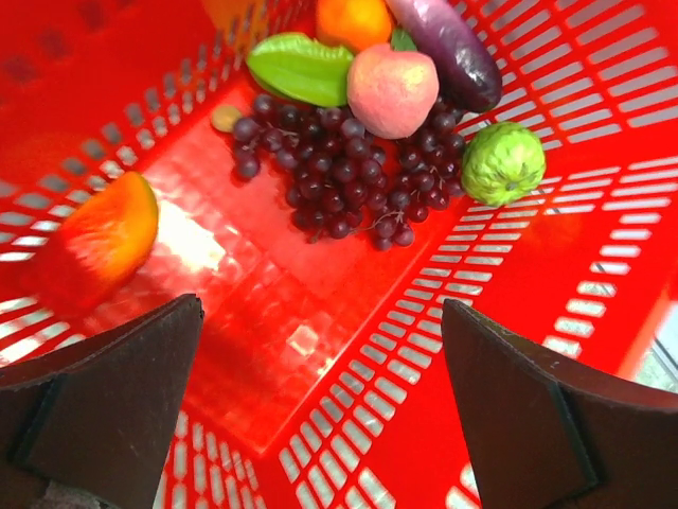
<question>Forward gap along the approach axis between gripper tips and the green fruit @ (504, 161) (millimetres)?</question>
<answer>207</answer>
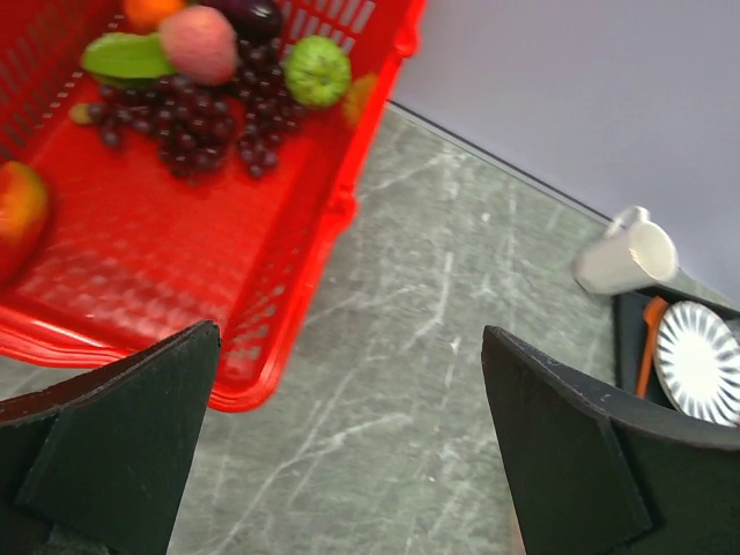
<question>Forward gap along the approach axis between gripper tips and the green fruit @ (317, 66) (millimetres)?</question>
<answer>398</answer>
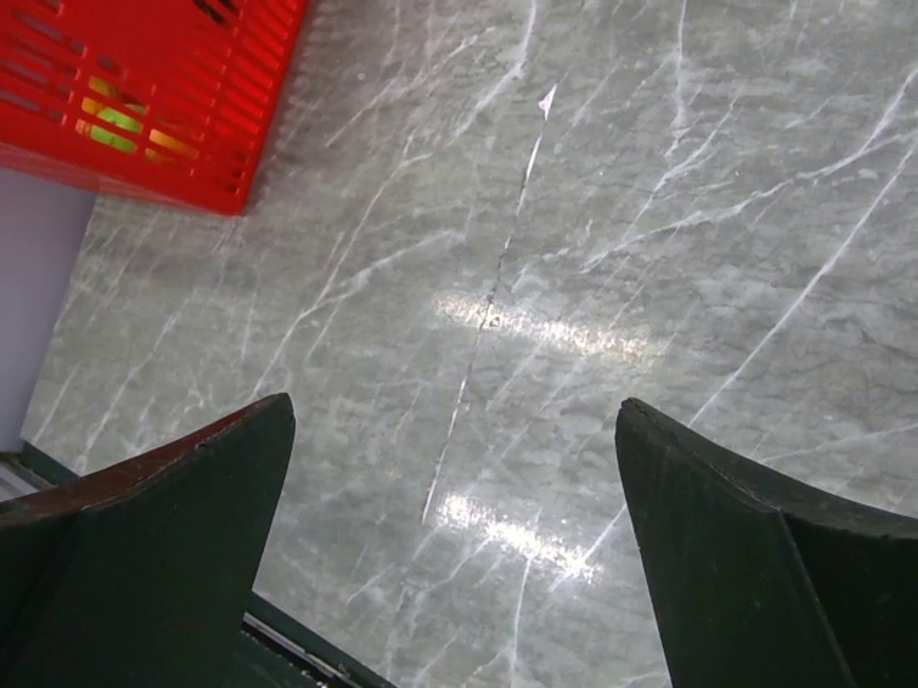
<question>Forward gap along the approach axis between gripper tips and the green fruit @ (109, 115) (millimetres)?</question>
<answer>293</answer>
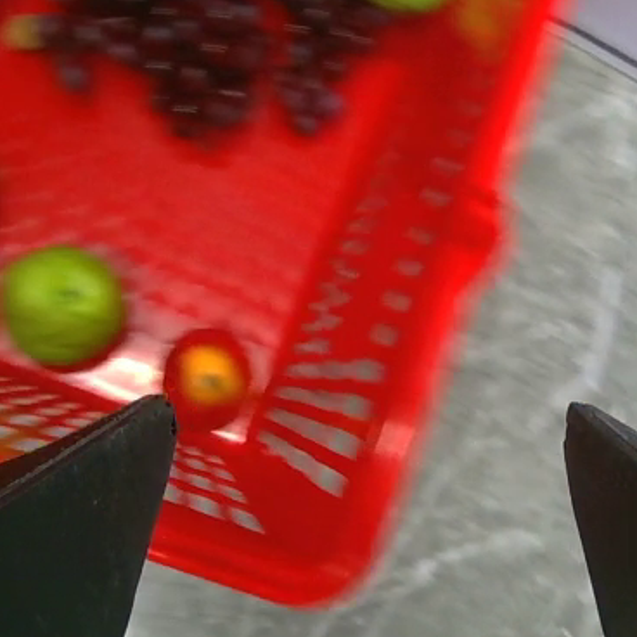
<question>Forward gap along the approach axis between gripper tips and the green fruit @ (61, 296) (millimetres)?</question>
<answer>162</answer>
